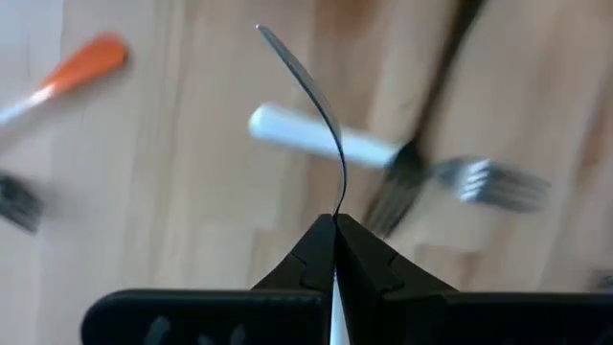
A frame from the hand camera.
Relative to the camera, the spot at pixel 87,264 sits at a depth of 18.3 cm.
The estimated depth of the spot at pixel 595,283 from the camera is 20.0 cm.
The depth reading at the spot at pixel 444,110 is 18.3 cm.
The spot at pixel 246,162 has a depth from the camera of 18.1 cm.
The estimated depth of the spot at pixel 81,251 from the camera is 18.2 cm.
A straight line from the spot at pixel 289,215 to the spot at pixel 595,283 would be 20.4 cm long.
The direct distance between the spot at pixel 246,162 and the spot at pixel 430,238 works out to 12.1 cm.
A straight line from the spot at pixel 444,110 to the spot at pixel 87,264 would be 23.2 cm long.
